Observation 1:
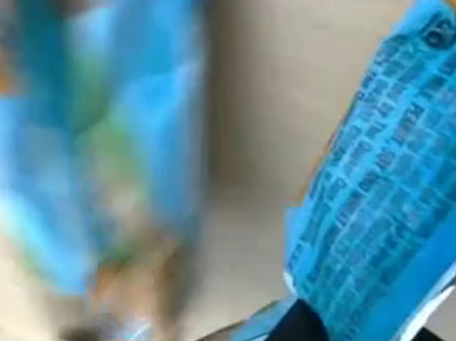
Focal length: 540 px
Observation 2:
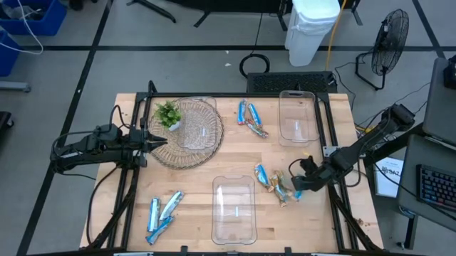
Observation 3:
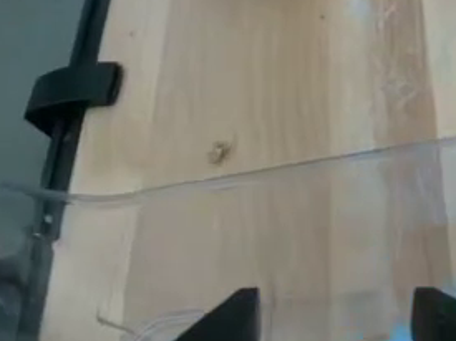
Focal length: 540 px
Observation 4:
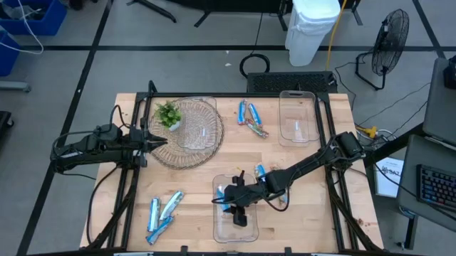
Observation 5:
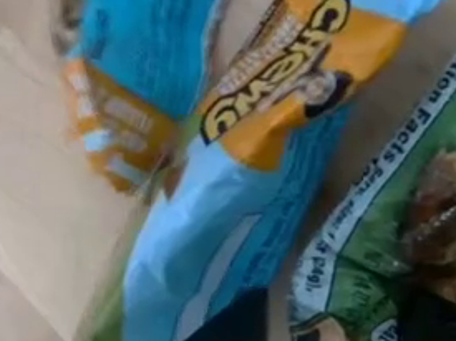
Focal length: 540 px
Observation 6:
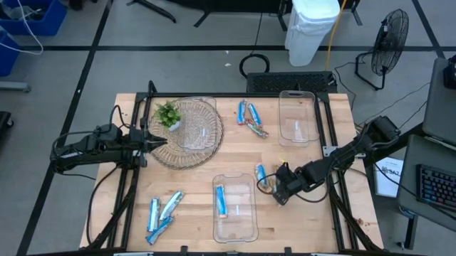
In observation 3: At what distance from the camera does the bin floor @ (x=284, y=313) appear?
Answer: 217mm
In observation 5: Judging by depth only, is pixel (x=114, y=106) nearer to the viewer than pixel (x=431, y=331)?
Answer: Nope
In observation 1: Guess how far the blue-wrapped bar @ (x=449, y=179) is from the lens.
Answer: 66mm
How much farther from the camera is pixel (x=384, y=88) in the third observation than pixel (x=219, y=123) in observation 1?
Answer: 117mm
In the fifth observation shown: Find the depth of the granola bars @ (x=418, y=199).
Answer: 86mm
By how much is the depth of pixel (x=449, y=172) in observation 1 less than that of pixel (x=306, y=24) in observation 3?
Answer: 244mm
